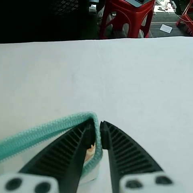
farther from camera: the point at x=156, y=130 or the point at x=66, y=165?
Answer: The point at x=156, y=130.
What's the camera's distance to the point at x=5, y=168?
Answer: 10.3in.
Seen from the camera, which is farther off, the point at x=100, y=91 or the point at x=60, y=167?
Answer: The point at x=100, y=91.
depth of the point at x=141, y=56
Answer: 13.5in.
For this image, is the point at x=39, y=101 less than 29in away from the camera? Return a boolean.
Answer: True
